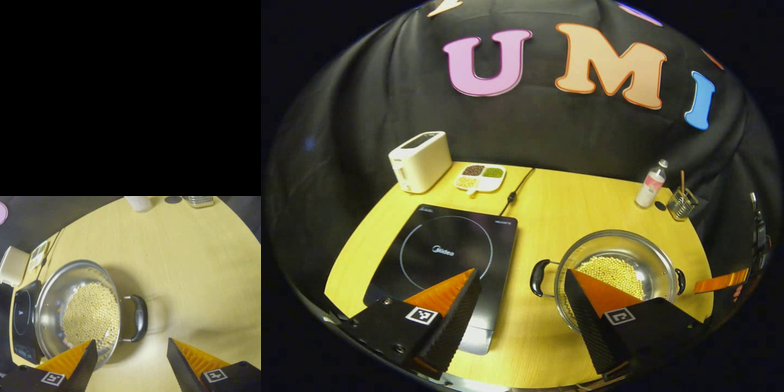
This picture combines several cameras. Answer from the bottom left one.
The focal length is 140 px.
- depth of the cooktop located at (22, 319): 0.416 m
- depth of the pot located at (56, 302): 0.348 m
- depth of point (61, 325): 0.349 m
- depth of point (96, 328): 0.302 m
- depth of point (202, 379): 0.066 m
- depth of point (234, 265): 0.210 m
